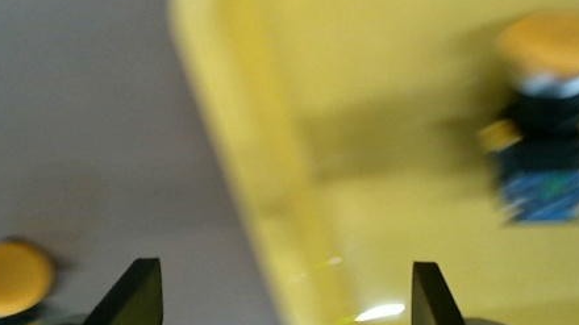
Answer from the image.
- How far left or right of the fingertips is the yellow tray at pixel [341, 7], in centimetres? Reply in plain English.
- The off-center distance of the yellow tray at pixel [341, 7] from the gripper centerline is 2 cm right.
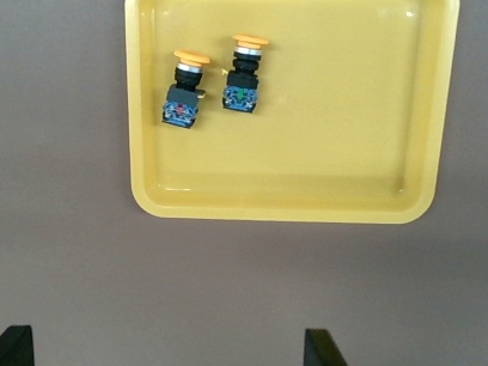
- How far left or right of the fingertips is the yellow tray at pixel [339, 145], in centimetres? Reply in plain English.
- The off-center distance of the yellow tray at pixel [339, 145] from the gripper centerline is 17 cm right.
